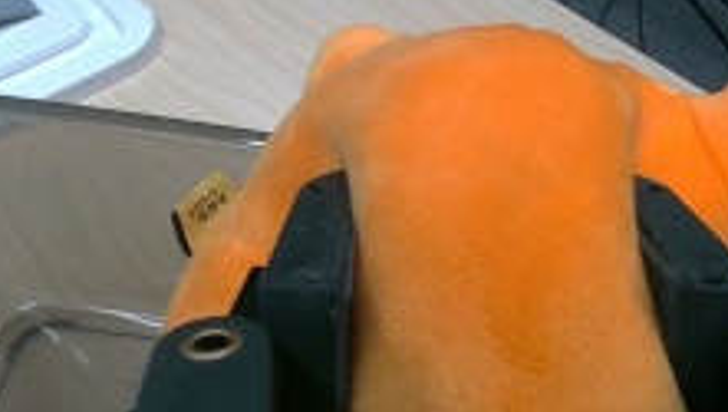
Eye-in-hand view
Pixel x=508, y=294 sits 0.076 m from the camera.
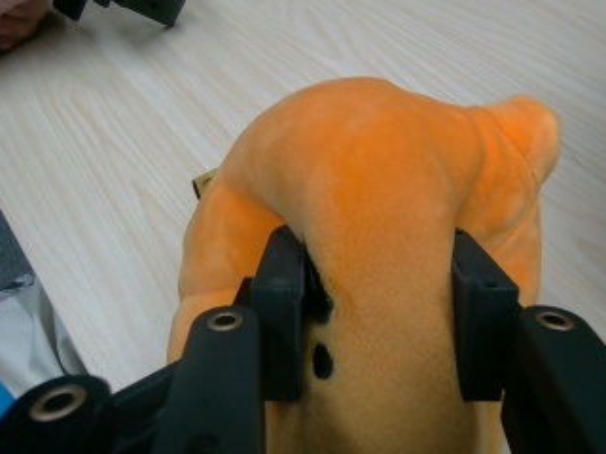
Pixel x=517, y=326 sits 0.068 m from the camera.
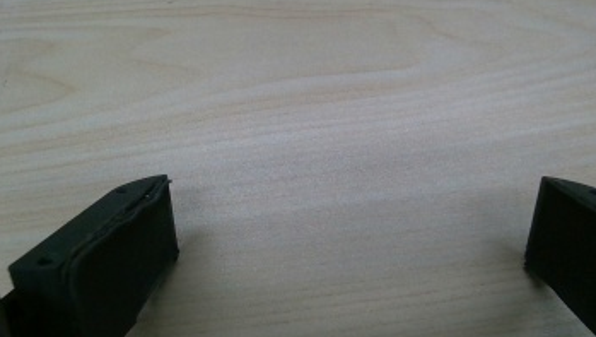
Pixel x=595, y=115 sits 0.114 m from the camera.
